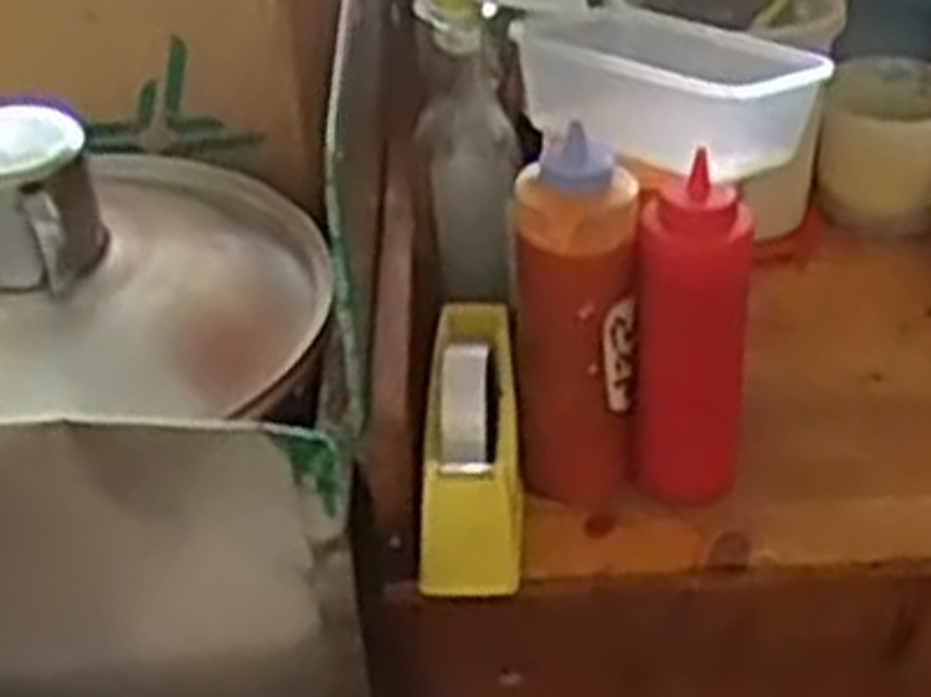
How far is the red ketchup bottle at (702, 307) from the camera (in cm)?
96.6
